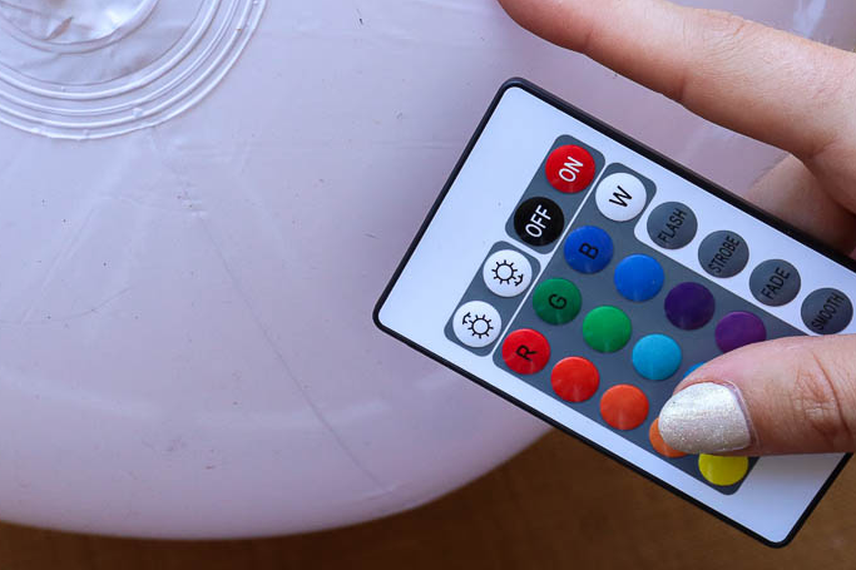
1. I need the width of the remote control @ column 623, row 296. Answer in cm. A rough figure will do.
5
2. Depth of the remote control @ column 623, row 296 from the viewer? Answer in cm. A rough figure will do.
30
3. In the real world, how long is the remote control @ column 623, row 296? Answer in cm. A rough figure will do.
9
